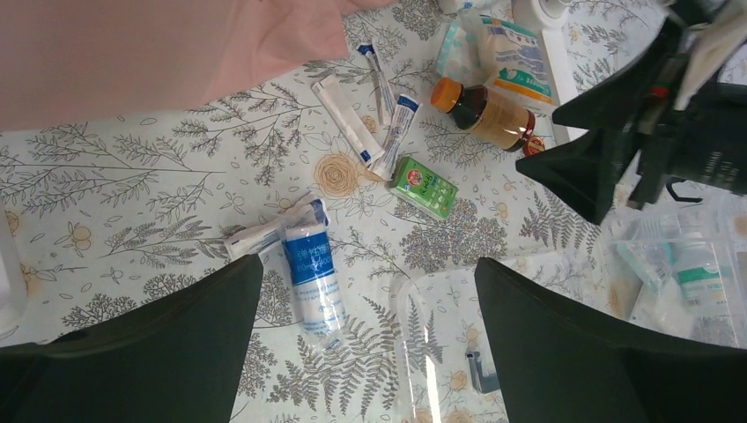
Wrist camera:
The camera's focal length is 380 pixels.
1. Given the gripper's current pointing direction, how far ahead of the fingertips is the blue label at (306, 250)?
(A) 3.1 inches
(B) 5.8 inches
(A)
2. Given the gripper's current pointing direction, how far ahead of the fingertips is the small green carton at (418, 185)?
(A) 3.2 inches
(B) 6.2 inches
(B)
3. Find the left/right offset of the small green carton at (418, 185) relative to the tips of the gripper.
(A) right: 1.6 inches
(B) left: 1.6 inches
(A)
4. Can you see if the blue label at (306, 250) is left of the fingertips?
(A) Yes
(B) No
(A)
